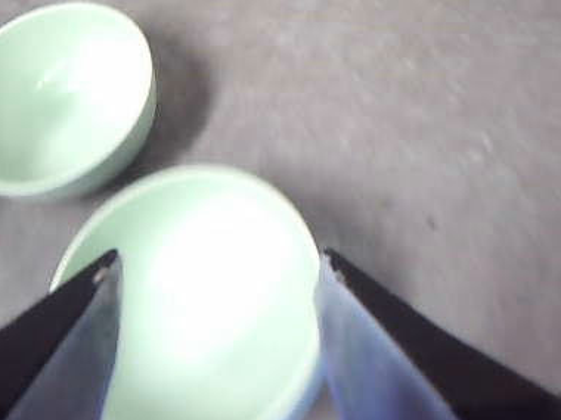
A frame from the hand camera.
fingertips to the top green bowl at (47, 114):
34 cm
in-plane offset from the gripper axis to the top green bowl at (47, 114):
12 cm to the left, then 8 cm down
